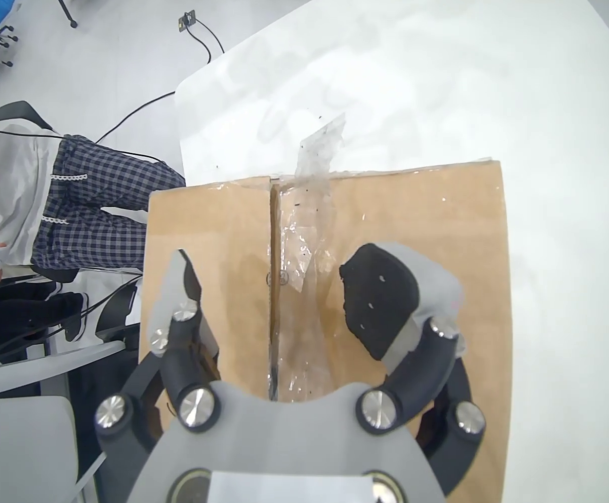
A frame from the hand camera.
distance from camera to pixel (445, 242) (inches):
5
camera-to-pixel (300, 35) distance (inches):
14
3D dist pixel (382, 226) to pixel (300, 35) (inches):
15
pixel (447, 298) z-depth (inches):
3
